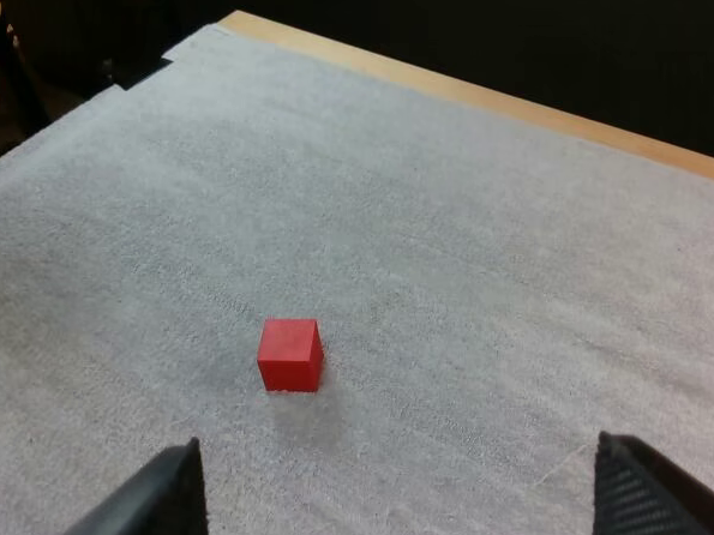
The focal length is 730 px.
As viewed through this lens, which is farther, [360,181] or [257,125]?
[257,125]

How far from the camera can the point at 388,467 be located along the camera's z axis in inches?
19.25

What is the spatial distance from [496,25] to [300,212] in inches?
14.78

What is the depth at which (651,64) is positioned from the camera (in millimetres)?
791

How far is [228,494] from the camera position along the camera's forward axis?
0.487m

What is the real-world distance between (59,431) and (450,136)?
1.459 feet

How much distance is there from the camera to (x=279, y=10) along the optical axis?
1058 mm

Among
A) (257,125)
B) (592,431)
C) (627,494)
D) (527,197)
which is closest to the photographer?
(627,494)

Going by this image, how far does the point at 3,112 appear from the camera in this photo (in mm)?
2191

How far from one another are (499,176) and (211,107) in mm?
331

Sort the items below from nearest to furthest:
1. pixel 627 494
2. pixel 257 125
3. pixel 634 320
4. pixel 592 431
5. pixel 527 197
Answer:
pixel 627 494
pixel 592 431
pixel 634 320
pixel 527 197
pixel 257 125

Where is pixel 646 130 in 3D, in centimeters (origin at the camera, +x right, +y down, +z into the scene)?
(31.8, -15.1, 81.2)

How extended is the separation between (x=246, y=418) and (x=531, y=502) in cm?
20.5

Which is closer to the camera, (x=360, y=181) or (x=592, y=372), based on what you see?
(x=592, y=372)

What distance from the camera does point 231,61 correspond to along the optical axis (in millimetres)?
870

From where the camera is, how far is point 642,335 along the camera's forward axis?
0.543 meters

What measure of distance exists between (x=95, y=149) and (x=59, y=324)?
0.241m

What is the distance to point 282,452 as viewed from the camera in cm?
50.5

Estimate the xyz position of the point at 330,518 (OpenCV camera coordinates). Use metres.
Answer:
(-0.017, 0.162, 0.468)

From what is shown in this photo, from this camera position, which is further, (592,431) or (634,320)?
(634,320)

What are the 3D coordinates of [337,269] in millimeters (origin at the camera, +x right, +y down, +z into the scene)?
(-16, 2, 621)

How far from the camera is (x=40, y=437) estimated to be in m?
0.531

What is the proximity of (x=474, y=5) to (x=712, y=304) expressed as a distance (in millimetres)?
498
